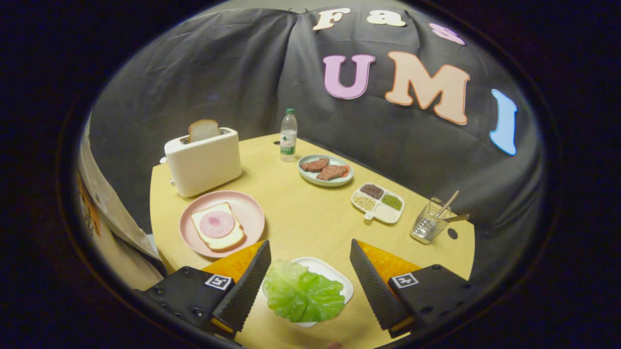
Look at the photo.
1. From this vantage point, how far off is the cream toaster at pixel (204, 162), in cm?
Looks like 34.3 centimetres.
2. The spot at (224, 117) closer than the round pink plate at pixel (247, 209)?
no
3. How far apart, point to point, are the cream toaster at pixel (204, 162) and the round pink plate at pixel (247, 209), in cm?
I get 18.7 centimetres.
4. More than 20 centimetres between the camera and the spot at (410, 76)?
yes
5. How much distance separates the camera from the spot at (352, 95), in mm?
The camera is 622 millimetres from the spot at (352, 95).
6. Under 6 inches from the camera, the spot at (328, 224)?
no
